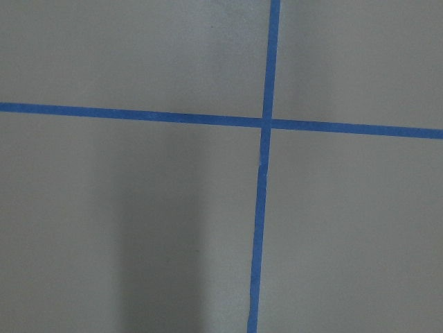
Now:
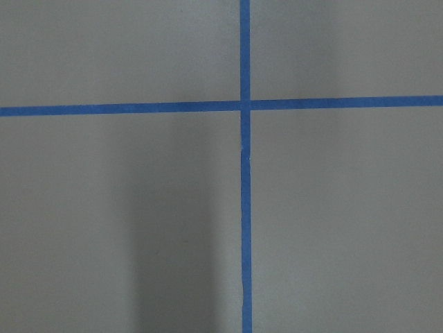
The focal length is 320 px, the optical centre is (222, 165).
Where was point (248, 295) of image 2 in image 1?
[255, 306]
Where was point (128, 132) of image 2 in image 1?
[149, 140]
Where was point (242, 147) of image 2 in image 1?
[260, 163]
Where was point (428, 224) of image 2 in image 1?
[428, 249]
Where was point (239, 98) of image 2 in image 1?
[260, 116]
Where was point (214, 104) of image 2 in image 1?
[237, 119]
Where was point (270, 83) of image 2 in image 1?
[291, 104]
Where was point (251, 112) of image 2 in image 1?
[271, 130]
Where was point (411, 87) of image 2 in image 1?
[422, 119]
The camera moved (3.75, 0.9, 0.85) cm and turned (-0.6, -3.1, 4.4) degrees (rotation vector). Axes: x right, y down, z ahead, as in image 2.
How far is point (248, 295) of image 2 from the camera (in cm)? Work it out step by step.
In image 1: (255, 306)
Lens distortion: small
With the camera's turn undone = (255, 306) rotated by (0.6, 3.1, -4.4) degrees = (283, 300)
Shift in x = 283 − 248 = 35 px
Pixels from centre = 283 − 222 = 61 px
Depth = (focal length × move right − pixels from centre × move ahead) ÷ shift = (320 × 3.75 − 61 × 0.85) ÷ 35 = (1200 − 51.85) ÷ 35 = 1148.15 ÷ 35 = 32.8 cm
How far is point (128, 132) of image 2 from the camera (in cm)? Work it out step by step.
In image 1: (149, 140)
Lens distortion: small
With the camera's turn undone = (149, 140) rotated by (0.6, 3.1, -4.4) degrees = (165, 142)
Shift in x = 165 − 128 = 37 px
Pixels from centre = 165 − 222 = -57 px
Depth = (focal length × move right − pixels from centre × move ahead) ÷ shift = (320 × 3.75 − (-57) × 0.85) ÷ 37 = (1200 − (-48.45)) ÷ 37 = 1248.45 ÷ 37 = 33.7 cm
